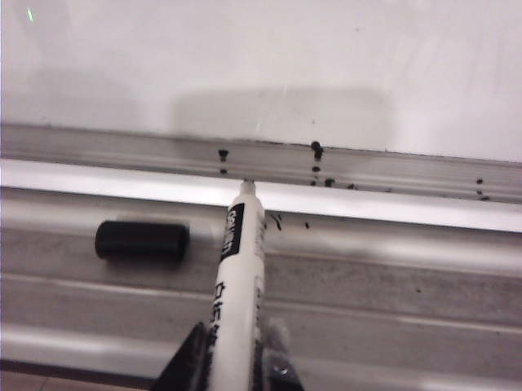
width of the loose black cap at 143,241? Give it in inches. 0.7 inches
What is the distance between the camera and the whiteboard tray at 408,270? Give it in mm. 144 millimeters
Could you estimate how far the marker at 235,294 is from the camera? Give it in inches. 4.1 inches
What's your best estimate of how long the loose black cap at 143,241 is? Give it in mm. 35 millimeters
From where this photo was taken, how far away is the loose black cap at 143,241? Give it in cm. 14.3 centimeters
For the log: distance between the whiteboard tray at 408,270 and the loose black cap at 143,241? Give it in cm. 10.3 centimeters
